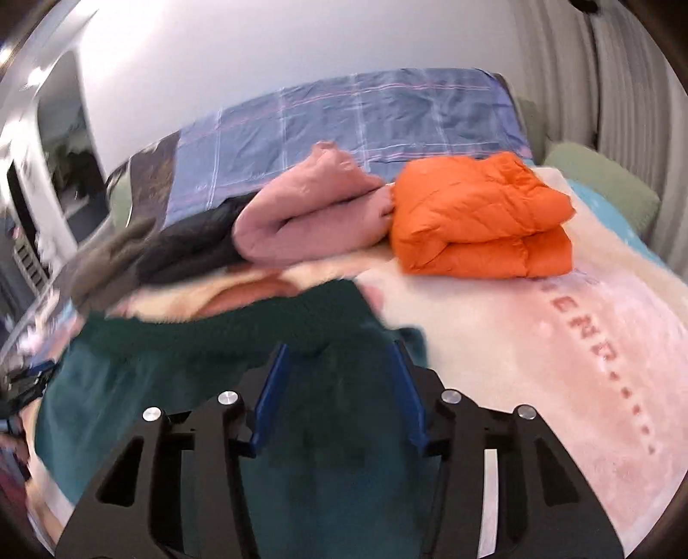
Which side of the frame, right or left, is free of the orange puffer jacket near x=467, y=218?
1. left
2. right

1. left

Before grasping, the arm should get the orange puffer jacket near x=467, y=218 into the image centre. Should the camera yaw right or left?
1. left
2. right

2. right

